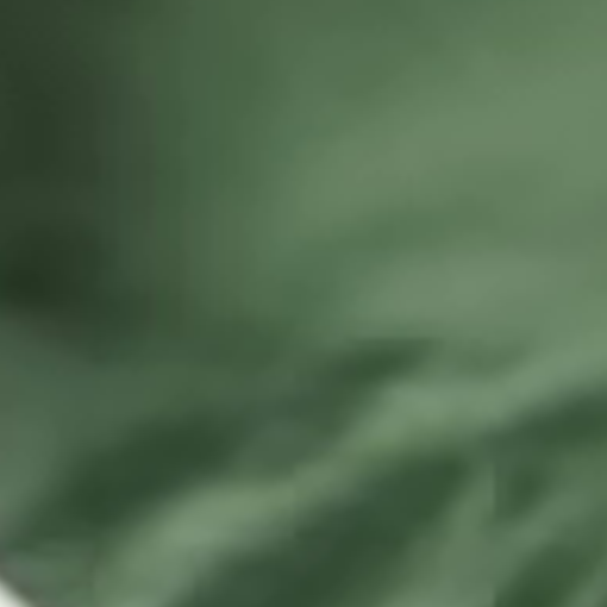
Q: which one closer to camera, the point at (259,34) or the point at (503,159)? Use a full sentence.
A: Checking the point at (259,34) against the point at (503,159), the one with less depth is the point at (259,34).
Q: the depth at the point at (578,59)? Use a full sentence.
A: The depth of the point at (578,59) is 6.0 in.
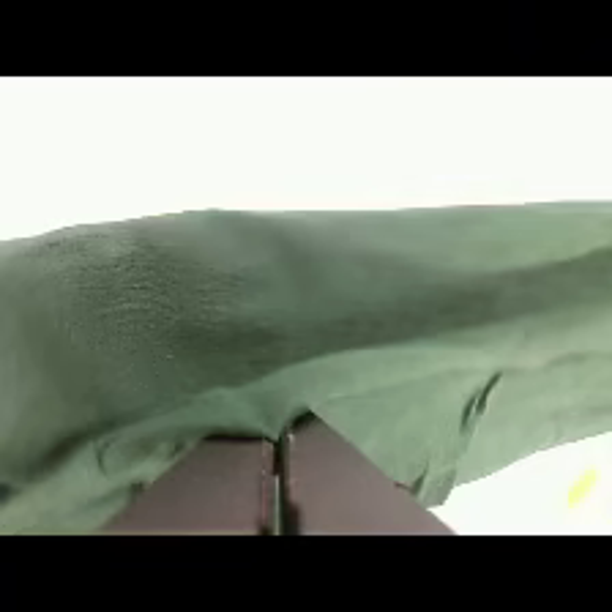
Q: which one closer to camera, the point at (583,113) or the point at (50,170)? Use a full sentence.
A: Checking the point at (583,113) against the point at (50,170), the one with less depth is the point at (50,170).
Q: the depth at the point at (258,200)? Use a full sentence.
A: The depth of the point at (258,200) is 9.2 in.
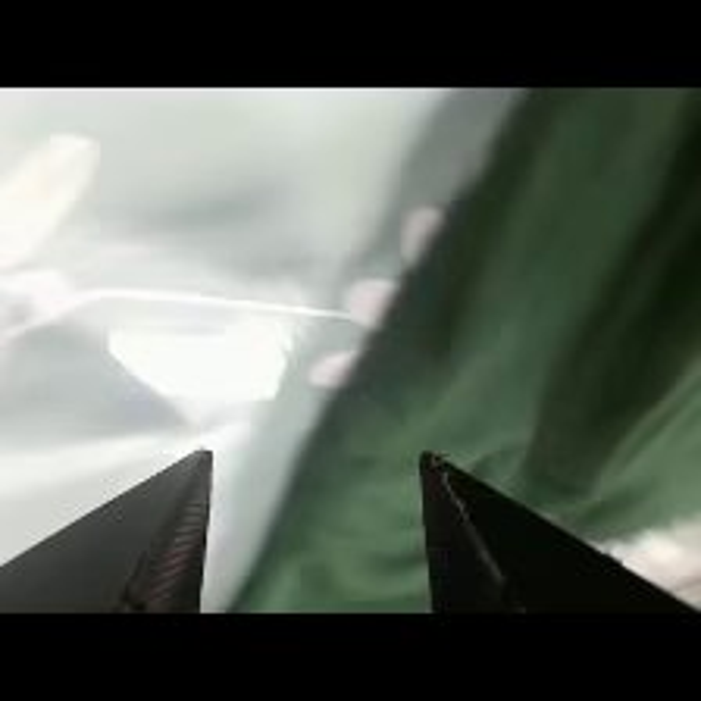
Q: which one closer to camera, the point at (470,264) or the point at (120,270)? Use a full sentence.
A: Checking the point at (470,264) against the point at (120,270), the one with less depth is the point at (120,270).
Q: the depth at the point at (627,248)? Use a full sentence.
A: The depth of the point at (627,248) is 9.7 in.
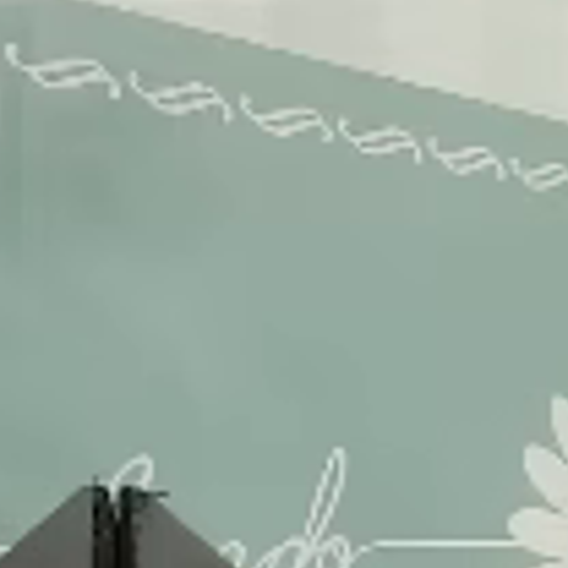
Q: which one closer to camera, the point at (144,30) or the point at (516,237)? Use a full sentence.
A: Checking the point at (144,30) against the point at (516,237), the one with less depth is the point at (144,30).
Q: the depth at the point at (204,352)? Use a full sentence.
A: The depth of the point at (204,352) is 13.4 in.
